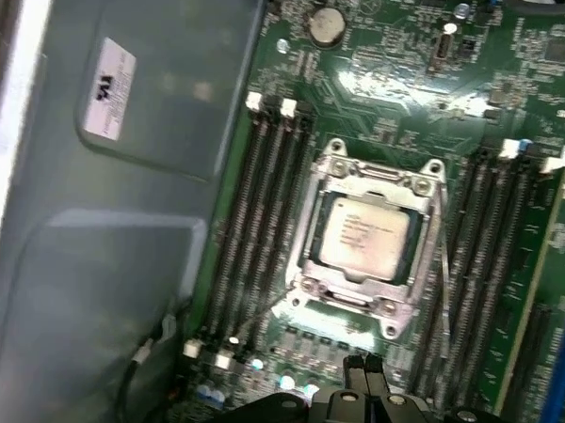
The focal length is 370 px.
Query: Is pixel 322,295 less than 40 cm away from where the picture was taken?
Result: yes
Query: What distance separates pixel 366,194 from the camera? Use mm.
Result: It's about 207 mm away.
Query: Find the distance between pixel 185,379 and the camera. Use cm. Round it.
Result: About 23 cm.
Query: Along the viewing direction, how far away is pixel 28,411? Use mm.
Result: Pixel 28,411 sits about 126 mm away.
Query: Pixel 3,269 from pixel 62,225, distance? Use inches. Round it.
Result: My estimate is 1 in.
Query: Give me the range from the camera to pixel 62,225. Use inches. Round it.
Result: Roughly 5 in.
